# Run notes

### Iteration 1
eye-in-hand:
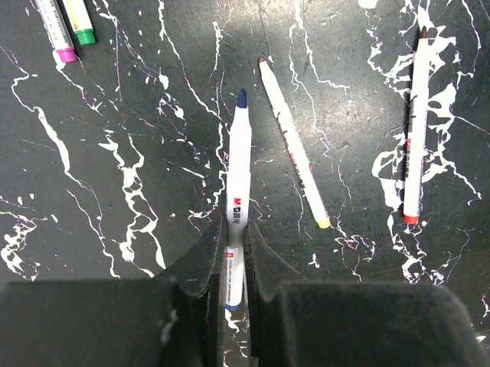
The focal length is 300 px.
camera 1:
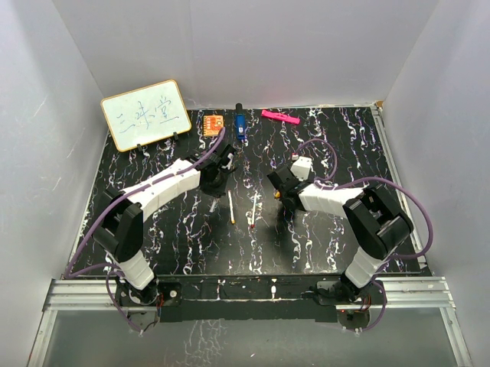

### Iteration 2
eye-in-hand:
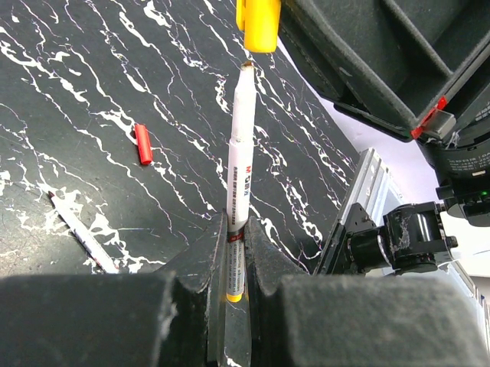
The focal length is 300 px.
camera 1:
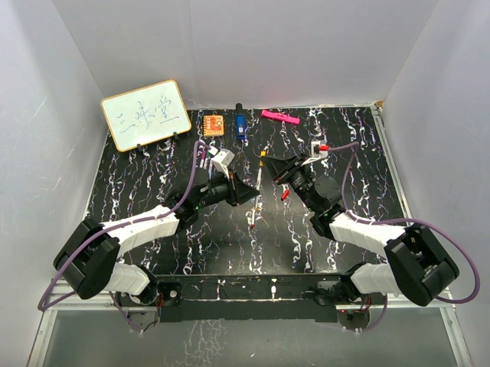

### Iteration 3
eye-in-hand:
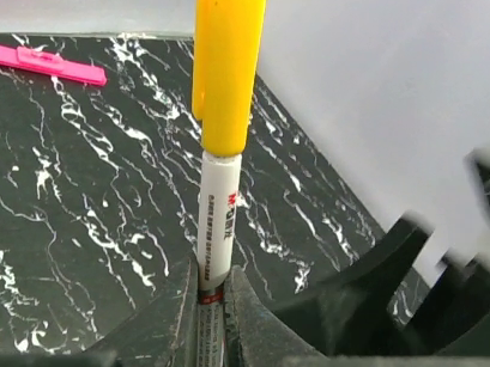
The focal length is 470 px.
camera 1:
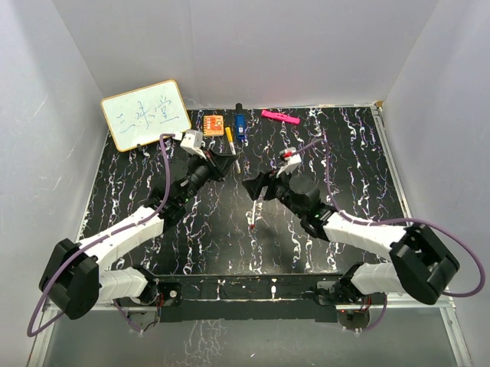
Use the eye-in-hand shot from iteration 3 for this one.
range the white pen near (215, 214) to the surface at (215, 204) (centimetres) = 0.3
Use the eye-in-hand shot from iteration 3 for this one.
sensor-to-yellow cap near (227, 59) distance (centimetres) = 10.5
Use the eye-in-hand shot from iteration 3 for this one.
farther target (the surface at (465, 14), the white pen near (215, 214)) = surface at (465, 14)
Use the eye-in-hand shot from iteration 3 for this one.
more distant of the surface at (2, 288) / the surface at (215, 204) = surface at (2, 288)
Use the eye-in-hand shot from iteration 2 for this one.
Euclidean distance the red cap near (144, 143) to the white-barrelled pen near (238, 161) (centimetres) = 21.9
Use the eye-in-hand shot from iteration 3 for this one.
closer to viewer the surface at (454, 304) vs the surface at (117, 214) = surface at (454, 304)
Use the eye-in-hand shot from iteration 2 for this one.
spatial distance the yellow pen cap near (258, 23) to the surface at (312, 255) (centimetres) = 38.4
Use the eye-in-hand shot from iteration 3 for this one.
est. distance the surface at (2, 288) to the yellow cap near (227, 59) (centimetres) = 33.1
